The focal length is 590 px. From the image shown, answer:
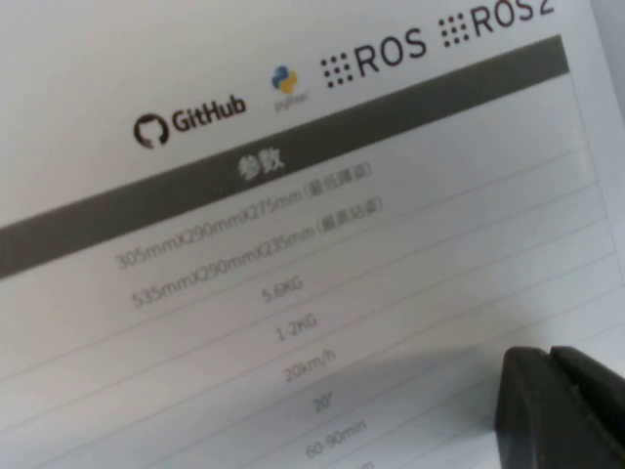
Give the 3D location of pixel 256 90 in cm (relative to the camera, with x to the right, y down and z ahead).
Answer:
(-0.9, -2.7, 10.4)

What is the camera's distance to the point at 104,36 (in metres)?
0.096

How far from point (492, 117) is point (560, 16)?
28mm

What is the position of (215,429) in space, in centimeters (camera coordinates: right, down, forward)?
(-1.6, 3.3, 10.4)

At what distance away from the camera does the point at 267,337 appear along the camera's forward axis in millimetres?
105

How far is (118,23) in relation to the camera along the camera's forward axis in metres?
0.098

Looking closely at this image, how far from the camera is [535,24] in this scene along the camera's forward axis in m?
0.120

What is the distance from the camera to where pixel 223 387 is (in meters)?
0.104

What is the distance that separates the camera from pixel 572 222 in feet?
0.431

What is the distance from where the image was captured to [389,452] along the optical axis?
0.373 feet

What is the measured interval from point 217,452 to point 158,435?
0.011 meters

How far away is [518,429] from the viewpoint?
99 mm

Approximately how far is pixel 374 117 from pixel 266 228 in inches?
1.12

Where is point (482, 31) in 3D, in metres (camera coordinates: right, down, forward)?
(0.034, -0.041, 0.116)

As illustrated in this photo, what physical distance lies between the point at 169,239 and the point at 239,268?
0.013m

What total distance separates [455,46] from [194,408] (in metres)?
0.083

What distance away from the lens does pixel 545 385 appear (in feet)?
0.305

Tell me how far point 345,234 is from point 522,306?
4.3cm
